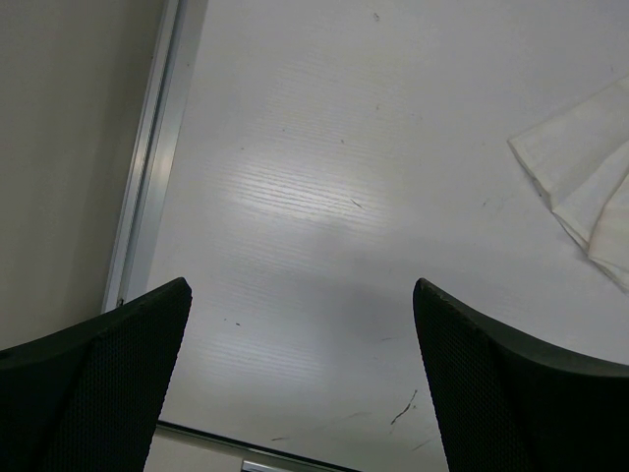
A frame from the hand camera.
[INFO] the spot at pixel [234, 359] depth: 360 mm
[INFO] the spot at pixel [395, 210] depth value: 349 mm
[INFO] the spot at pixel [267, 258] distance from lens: 356 mm
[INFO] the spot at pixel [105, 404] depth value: 89 mm
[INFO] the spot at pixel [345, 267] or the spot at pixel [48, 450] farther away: the spot at pixel [345, 267]
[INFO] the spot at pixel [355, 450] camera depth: 359 mm
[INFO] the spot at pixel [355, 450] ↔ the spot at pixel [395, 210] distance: 226 mm
